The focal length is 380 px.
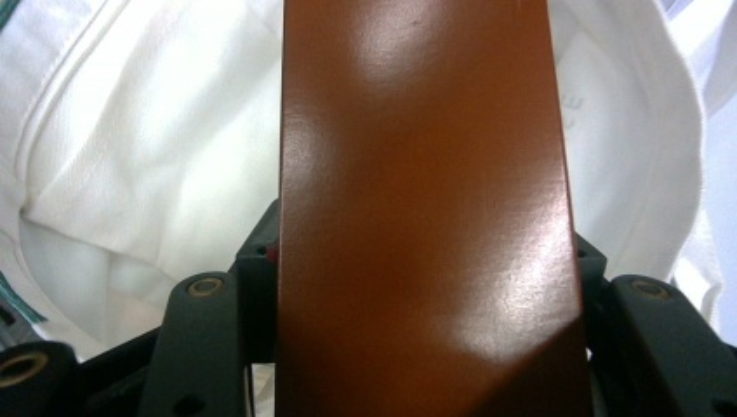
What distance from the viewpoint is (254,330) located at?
80mm

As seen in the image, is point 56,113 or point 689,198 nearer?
point 689,198

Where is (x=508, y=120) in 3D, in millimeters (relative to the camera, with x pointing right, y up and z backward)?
(29, 18, -77)

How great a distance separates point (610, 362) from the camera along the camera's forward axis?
6.8cm

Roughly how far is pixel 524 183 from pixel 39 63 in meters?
0.205

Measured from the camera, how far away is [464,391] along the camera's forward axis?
67 mm

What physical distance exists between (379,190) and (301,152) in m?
0.018

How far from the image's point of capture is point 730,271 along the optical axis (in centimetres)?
20.5

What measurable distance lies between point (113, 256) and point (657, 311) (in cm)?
23.4

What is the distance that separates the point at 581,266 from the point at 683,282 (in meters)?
0.185

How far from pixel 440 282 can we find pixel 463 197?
1.7 cm

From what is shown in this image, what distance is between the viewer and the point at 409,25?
8.2 centimetres

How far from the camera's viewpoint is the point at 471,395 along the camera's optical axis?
0.220 feet

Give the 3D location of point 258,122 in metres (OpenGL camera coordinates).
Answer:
(-0.067, 0.053, -0.233)

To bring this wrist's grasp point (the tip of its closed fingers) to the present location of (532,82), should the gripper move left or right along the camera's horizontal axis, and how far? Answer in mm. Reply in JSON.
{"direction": "right", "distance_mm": 24}

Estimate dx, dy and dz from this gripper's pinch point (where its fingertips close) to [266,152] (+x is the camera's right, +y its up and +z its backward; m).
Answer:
(-0.072, 0.041, -0.120)

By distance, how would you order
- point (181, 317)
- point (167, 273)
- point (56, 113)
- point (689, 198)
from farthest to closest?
point (167, 273) > point (56, 113) > point (689, 198) > point (181, 317)

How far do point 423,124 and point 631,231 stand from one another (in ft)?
0.418

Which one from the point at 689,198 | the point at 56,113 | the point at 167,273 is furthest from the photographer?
the point at 167,273

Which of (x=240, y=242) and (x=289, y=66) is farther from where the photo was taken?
(x=240, y=242)

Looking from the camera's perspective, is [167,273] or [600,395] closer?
[600,395]

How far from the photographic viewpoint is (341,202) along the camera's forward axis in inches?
2.93

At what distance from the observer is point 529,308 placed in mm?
70

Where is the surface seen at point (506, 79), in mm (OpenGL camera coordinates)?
(29, 27, -79)

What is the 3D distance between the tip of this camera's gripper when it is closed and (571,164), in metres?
0.106

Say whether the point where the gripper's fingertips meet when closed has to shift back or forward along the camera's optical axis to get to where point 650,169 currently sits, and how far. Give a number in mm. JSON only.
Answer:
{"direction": "forward", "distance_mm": 38}

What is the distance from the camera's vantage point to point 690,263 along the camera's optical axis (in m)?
0.205
